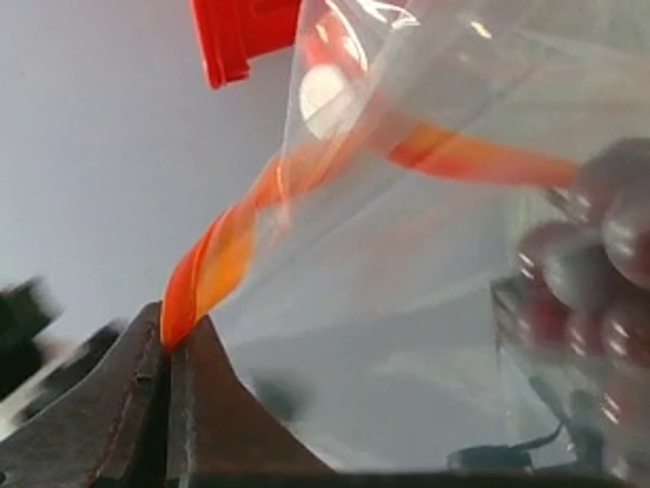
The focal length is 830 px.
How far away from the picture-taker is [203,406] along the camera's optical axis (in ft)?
0.311

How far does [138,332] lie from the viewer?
0.404 ft

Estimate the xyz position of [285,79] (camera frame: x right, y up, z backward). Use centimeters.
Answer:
(-3.7, 15.3, -77.2)

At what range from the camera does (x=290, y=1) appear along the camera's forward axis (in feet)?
1.516

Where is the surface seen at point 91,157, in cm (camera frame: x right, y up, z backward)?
(-22.3, 8.3, -76.9)

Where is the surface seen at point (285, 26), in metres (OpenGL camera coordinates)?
(-0.022, 0.122, -0.463)

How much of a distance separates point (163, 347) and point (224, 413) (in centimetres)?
2.9

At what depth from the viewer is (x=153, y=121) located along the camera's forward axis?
0.768 meters

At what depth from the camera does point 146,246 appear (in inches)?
31.56

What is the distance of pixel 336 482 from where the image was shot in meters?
0.034

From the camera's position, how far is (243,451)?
0.082 m

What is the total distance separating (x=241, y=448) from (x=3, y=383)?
295mm

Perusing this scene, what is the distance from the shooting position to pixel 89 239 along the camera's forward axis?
79.1cm

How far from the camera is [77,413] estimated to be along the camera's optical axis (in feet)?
0.300
